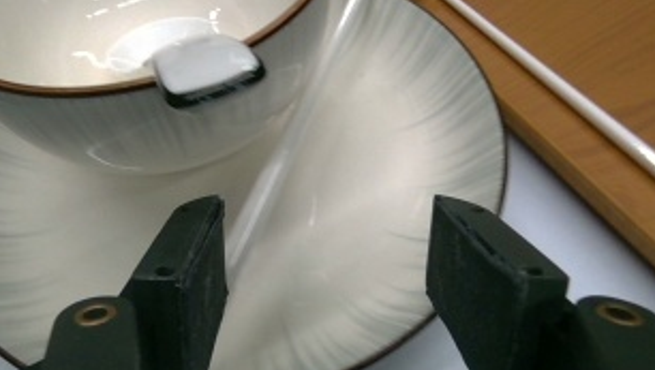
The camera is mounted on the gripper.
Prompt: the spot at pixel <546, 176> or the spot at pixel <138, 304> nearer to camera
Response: the spot at pixel <138, 304>

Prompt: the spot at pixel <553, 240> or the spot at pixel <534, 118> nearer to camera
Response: the spot at pixel <553, 240>

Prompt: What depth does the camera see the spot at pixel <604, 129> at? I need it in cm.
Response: roughly 18.2 centimeters

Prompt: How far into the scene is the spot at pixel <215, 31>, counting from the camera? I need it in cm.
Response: roughly 17.9 centimeters

